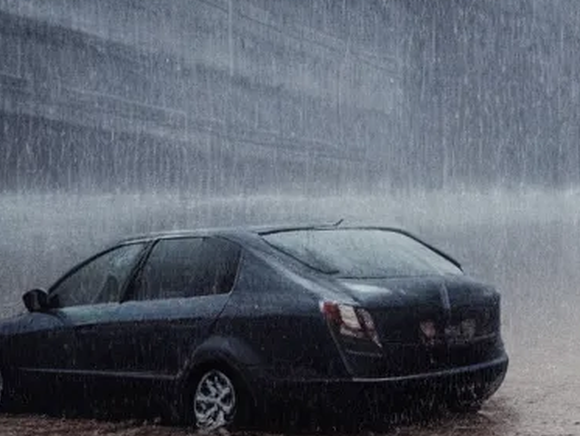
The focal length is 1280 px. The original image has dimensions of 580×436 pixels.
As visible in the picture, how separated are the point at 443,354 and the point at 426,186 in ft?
236

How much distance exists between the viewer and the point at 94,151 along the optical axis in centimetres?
4239

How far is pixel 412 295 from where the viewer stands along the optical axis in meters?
7.58

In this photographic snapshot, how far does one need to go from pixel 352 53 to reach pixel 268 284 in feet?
185

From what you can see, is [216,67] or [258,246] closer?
[258,246]

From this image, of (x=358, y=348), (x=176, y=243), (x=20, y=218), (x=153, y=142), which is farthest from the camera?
(x=153, y=142)

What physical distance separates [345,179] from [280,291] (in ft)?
184

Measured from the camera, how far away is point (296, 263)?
7.76 m

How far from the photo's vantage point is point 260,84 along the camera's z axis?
53.2 m

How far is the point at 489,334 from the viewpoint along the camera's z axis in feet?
26.6

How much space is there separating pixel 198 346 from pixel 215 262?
0.65 m

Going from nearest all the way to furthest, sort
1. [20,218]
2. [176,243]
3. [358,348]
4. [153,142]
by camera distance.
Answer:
1. [358,348]
2. [176,243]
3. [20,218]
4. [153,142]

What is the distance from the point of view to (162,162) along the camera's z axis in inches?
1844

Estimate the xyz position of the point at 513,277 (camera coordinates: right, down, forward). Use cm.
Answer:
(404, 108, 2291)

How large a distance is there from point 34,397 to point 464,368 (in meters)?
3.09

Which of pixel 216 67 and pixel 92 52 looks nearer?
pixel 92 52

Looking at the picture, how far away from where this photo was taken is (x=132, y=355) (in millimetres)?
8292

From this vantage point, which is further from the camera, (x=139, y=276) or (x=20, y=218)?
(x=20, y=218)

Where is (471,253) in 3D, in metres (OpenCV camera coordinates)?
(4.56, 0.88, 31.92)

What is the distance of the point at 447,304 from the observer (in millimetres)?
7711

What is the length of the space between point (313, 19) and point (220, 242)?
53.2 meters

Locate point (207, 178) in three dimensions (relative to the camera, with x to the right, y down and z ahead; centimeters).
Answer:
(-318, -154, 5025)

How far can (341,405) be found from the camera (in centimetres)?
730
